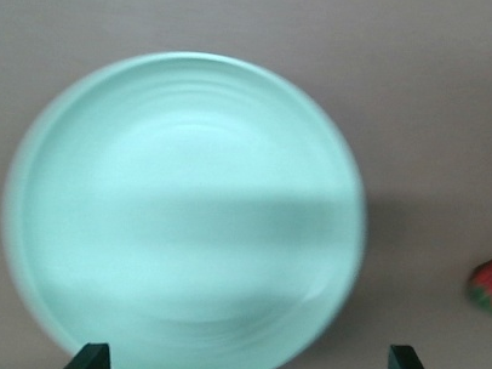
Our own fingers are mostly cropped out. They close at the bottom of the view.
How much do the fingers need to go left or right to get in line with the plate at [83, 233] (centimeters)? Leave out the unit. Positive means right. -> -10.9
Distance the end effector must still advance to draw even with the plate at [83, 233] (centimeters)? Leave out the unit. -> 12.0
